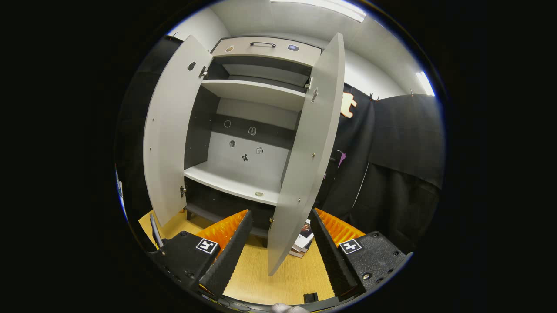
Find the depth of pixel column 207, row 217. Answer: About 49.0 cm from the camera.
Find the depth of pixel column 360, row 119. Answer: About 93.9 cm from the camera.
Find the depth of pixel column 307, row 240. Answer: About 55.6 cm from the camera.
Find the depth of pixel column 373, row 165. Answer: About 97.9 cm from the camera.
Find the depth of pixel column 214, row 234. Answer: About 8.9 cm from the camera.
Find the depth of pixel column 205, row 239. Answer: About 7.2 cm from the camera.
